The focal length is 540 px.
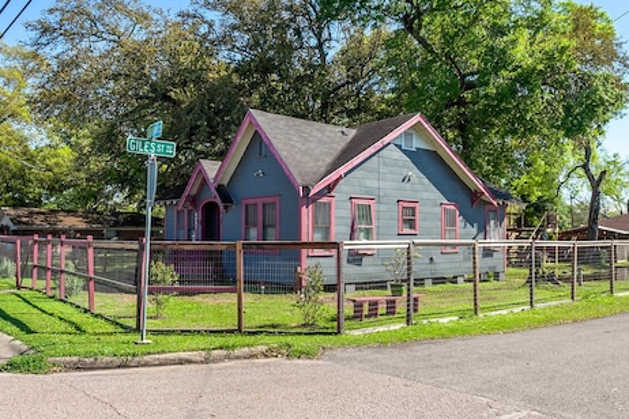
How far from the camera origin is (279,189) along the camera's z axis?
16.6 metres

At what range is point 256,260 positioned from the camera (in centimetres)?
1609

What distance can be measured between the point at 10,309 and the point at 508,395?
9.89 m

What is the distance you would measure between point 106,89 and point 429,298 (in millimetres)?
22463

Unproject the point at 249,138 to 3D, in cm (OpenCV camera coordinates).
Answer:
(-215, -235, 1800)

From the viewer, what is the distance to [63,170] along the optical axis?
4018 centimetres

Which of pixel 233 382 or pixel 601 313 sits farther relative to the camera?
pixel 601 313

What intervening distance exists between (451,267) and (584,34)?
20.9 meters

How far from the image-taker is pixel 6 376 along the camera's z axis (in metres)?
6.51

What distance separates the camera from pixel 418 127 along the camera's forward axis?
18.9 meters

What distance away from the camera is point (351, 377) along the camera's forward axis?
6.62 metres

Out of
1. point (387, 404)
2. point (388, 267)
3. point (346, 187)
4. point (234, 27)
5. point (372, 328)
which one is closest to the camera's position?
point (387, 404)

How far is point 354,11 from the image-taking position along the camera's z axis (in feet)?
89.1

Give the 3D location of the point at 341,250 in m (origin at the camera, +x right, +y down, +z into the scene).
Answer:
(0.44, 0.70, 9.10)

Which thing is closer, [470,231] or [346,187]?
[346,187]

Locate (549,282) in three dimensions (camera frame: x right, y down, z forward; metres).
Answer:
(7.04, 2.20, 16.54)

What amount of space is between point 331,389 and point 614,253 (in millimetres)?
12808

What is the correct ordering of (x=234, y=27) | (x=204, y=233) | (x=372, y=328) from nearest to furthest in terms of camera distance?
(x=372, y=328), (x=204, y=233), (x=234, y=27)

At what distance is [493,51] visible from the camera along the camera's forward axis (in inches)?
943

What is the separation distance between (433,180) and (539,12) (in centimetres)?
1242

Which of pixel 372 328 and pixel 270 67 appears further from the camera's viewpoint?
pixel 270 67

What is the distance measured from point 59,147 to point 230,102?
23.1m

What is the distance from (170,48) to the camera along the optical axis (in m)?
28.7
